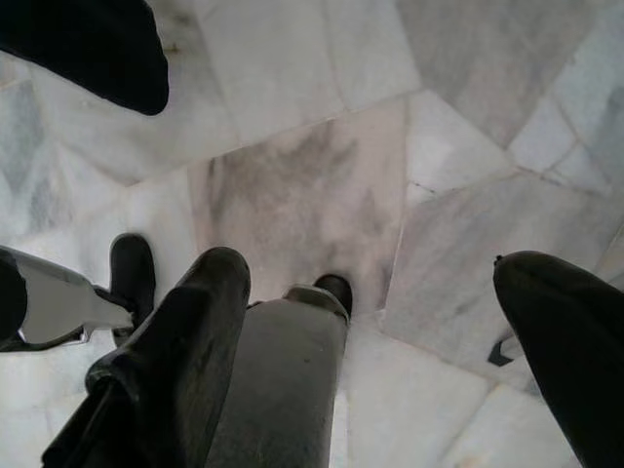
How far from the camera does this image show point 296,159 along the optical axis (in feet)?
2.057

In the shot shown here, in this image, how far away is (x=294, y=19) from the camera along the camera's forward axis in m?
0.632

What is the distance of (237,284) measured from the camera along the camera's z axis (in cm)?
9.0

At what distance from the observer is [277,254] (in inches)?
24.71

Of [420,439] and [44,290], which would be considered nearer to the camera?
[44,290]

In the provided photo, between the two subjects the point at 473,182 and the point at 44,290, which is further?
the point at 473,182

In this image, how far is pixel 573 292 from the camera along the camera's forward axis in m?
0.073

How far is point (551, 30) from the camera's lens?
0.605 metres

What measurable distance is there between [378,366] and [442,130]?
380mm

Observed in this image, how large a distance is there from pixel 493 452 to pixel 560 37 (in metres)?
0.646

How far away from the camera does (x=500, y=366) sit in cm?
59.6

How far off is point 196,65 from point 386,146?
1.111ft

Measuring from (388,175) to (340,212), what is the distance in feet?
0.305

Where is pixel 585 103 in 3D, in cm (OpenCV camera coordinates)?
(41.8, -19.4, 60.0)

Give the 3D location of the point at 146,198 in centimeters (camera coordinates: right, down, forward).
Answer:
(-27.5, -5.3, 65.2)

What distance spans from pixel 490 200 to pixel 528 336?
1.863ft

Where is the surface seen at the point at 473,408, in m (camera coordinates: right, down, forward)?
(0.247, 0.272, 0.600)

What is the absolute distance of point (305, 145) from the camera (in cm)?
62.6

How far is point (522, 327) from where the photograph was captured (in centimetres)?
8.9

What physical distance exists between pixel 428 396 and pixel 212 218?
1.444 ft

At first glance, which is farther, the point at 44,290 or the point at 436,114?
the point at 436,114
